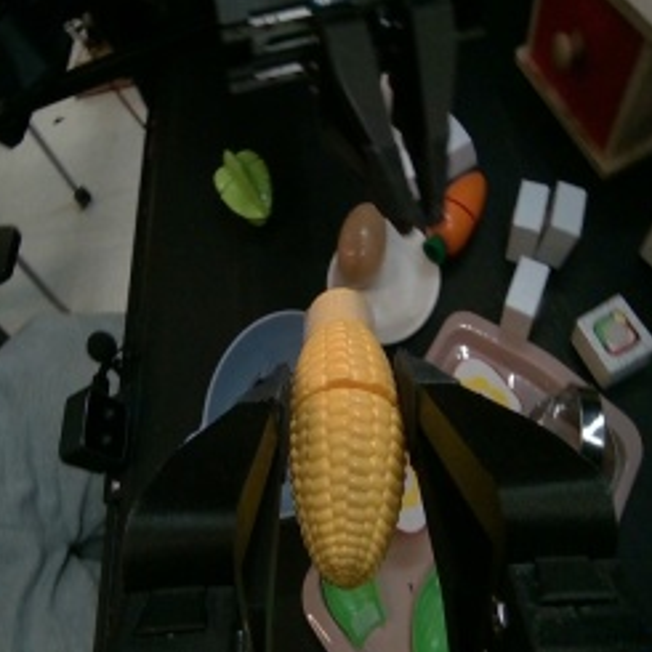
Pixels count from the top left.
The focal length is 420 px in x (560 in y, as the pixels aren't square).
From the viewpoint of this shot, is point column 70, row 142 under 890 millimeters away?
nope
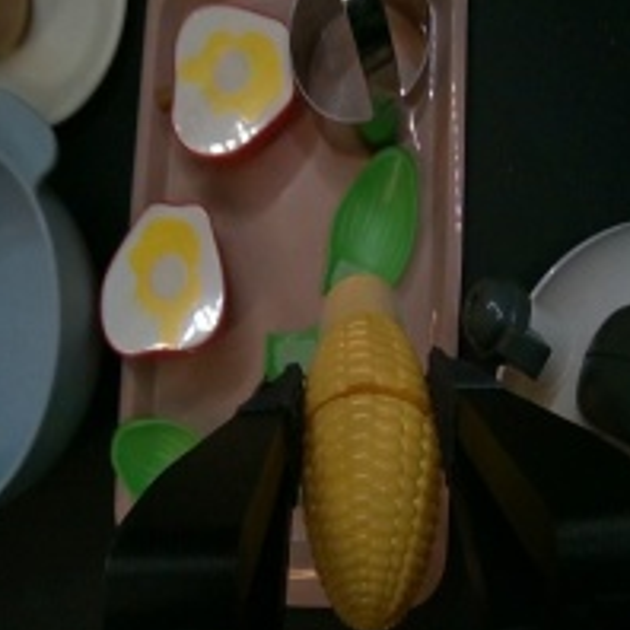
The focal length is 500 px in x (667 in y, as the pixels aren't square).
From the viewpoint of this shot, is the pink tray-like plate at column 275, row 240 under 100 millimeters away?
nope
